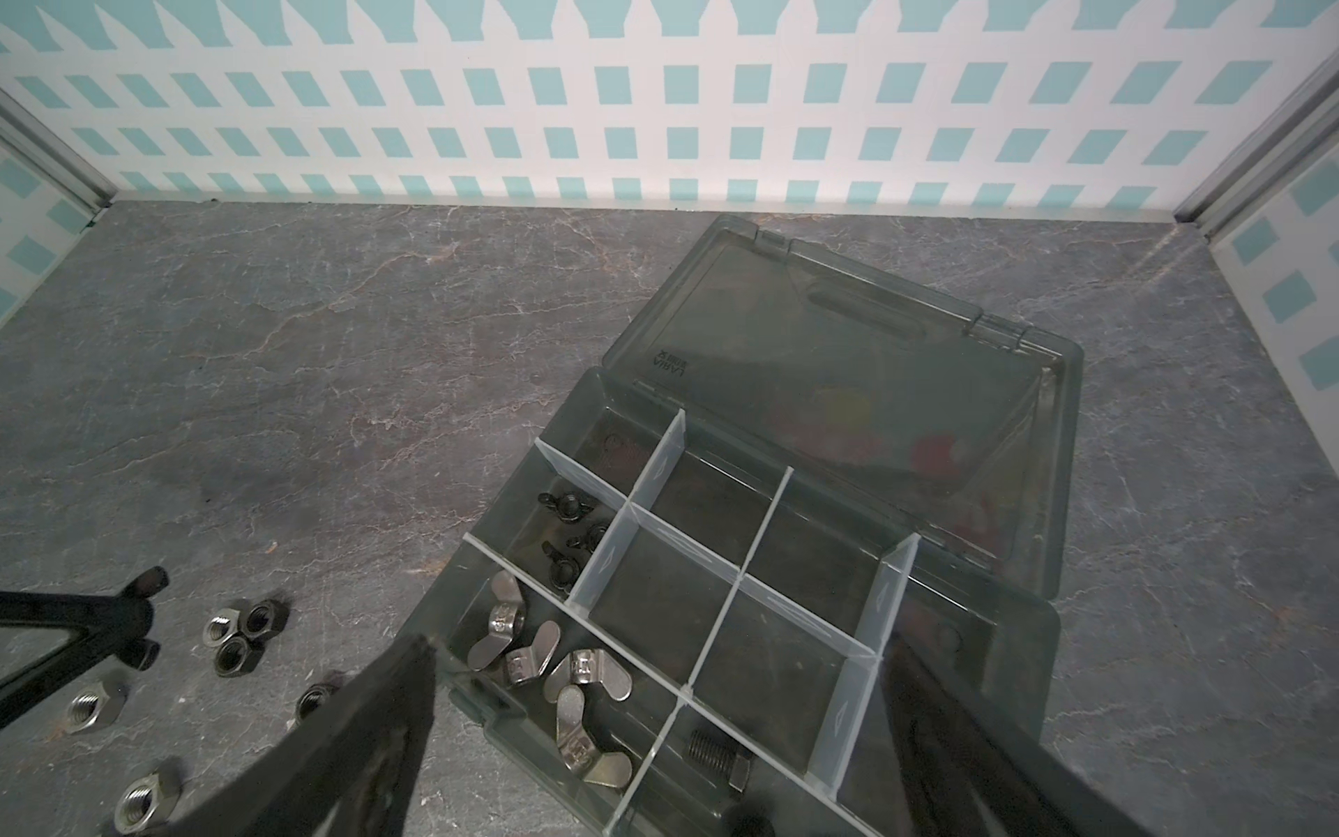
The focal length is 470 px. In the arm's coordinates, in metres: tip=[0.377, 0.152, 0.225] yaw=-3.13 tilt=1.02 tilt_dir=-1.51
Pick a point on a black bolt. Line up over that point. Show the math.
Black bolt: pixel (717, 754)
Where the gripper would land: (684, 699)
Offset right in the image ~ 0.016 m
Offset up in the image ~ -0.022 m
Image right, in the arm's axes = (cos(yaw), sin(yaw)) = (cos(-3.13), sin(-3.13)) = (-1.000, -0.012)
Image up, in the arm's axes = (-sin(yaw), cos(yaw)) = (0.012, -1.000)
Move = offset right * image right + offset up * image up = 0.016 * (-1.000, -0.012) + (-0.022) * (0.012, -1.000) = (-0.016, 0.022) m
Goal = tip + move = (0.377, 0.152) + (-0.016, 0.022) = (0.361, 0.174) m
Length of the move = sqrt((-0.016)**2 + 0.022**2) = 0.027 m
Lined up before moving (within 0.02 m)? 0.027 >= 0.02, so no
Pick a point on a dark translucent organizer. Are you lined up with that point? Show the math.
Dark translucent organizer: pixel (500, 713)
Where the gripper would land: (684, 699)
Offset right in the image ~ -0.096 m
Offset up in the image ~ -0.006 m
Image right, in the arm's axes = (cos(yaw), sin(yaw)) = (cos(-3.13), sin(-3.13)) = (-1.000, -0.012)
Image up, in the arm's axes = (-sin(yaw), cos(yaw)) = (0.012, -1.000)
Move = offset right * image right + offset up * image up = -0.096 * (-1.000, -0.012) + (-0.006) * (0.012, -1.000) = (0.096, 0.007) m
Goal = tip + move = (0.377, 0.152) + (0.096, 0.007) = (0.473, 0.159) m
Length of the move = sqrt(0.096**2 + 0.007**2) = 0.096 m
Lined up (within 0.02 m)? 0.096 >= 0.02, so no
